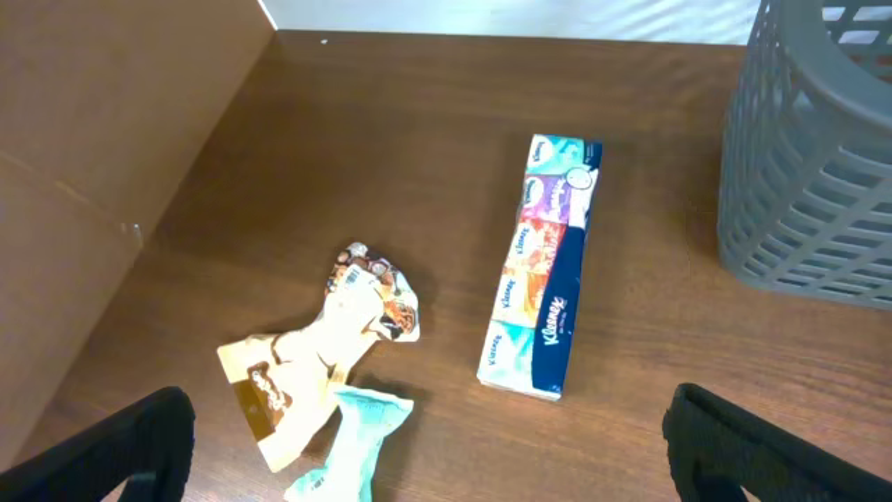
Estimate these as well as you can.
How much farther forward along the gripper's pointing direction is the long tissue pack at (x=524, y=360) than the fingertips (inches)?
Approximately 9.5 inches
The pale teal packet at (x=377, y=412) within 9 inches of the fingers' ends? (yes/no)
No
From the jaws, how far left or right is the long tissue pack at (x=524, y=360) (inches)?
Right 2.6 inches
